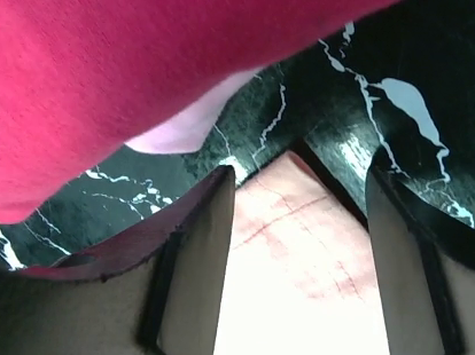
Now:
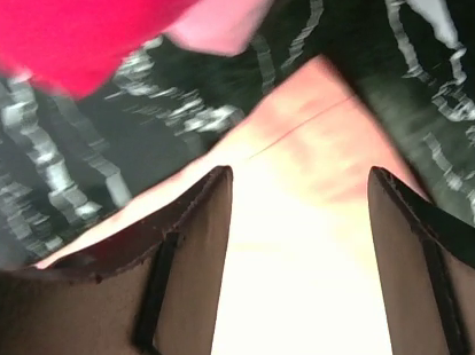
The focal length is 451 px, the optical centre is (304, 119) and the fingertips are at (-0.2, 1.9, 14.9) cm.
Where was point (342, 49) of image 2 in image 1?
[313, 146]
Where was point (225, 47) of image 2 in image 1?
[184, 148]
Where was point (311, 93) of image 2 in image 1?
[282, 189]
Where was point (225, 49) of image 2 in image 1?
[184, 150]
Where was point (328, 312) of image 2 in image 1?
out of view
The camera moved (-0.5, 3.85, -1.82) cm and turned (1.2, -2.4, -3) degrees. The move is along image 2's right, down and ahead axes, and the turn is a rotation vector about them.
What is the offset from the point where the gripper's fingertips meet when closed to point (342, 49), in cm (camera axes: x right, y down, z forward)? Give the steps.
In image 1: (313, 146)
Lens distortion: small
Corrected for the turn = (313, 146) rotated by (-1.2, 2.4, 3) degrees = (330, 156)
Shift in y = 156 - 49 = 107 px
Pixels from centre = 156 - 119 = 37 px
Depth = (focal length * move down - pixels from centre * move ahead) / shift = (451 * 3.85 - 37 * (-1.82)) / 107 = (1736.35 - (-67.34)) / 107 = 1803.69 / 107 = 16.9 cm
Right of the camera = (x - centre x) * depth / focal length = (342 - 304) * 16.9 / 451 = 1.4 cm
Down from the camera = (y - centre y) * depth / focal length = (49 - 119) * 16.9 / 451 = -2.6 cm
From the fingertips = (right, down, depth) - fingertips = (1.4, -2.6, 16.9) - (-0.2, 1.9, 14.9) = (1.6, -4.5, 2.0) cm
Is that point where the fingertips would close? no
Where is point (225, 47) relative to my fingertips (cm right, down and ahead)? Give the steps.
In image 1: (184, 148)
Lens distortion: small
Corrected for the turn = (184, 148) rotated by (-1.2, 2.4, 3) degrees = (202, 151)
Shift in y = 151 - 47 = 104 px
Pixels from centre = 151 - 119 = 32 px
Depth = (focal length * move down - pixels from centre * move ahead) / shift = (451 * 3.85 - 32 * (-1.82)) / 104 = (1736.35 - (-58.24)) / 104 = 1794.59 / 104 = 17.3 cm
Right of the camera = (x - centre x) * depth / focal length = (225 - 304) * 17.3 / 451 = -3.0 cm
Down from the camera = (y - centre y) * depth / focal length = (47 - 119) * 17.3 / 451 = -2.8 cm
From the fingertips = (right, down, depth) - fingertips = (-3.0, -2.8, 17.3) - (-0.2, 1.9, 14.9) = (-2.8, -4.7, 2.4) cm
Is that point where the fingertips would close? no
